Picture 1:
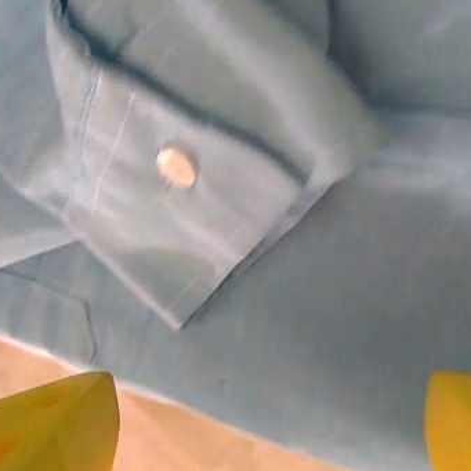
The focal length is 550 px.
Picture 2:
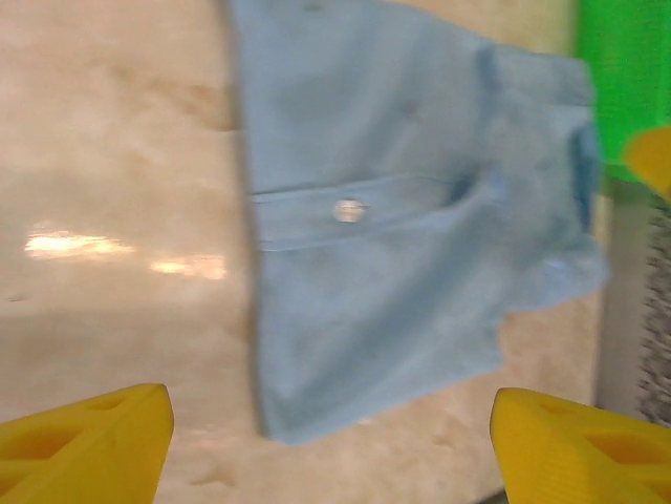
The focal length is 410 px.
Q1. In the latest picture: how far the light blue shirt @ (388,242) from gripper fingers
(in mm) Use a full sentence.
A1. The distance from the fingertips to the light blue shirt @ (388,242) is 158 mm.

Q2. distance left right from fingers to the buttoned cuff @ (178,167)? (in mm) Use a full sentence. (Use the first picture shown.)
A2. Compared with the fingertips, the buttoned cuff @ (178,167) sits off to the side by 23 mm left.

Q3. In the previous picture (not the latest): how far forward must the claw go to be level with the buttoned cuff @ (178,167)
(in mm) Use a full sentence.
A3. For the fingertips to be even with the buttoned cuff @ (178,167), the arm must advance 56 mm.

